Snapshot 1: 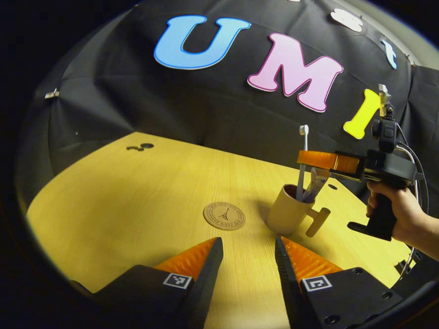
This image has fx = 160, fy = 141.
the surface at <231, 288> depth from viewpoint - 0.15 m
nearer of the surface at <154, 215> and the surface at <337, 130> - the surface at <154, 215>
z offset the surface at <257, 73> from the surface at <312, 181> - 0.24 m
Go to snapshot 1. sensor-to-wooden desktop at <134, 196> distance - 0.29 m
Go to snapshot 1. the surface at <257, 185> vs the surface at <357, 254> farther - the surface at <257, 185>
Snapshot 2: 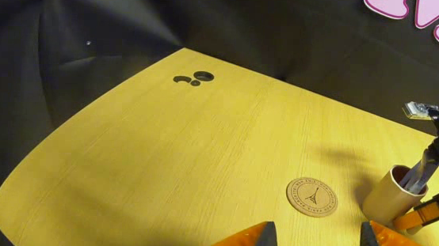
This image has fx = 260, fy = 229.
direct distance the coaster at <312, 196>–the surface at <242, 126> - 0.21 m
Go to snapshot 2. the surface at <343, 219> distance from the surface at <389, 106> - 0.47 m
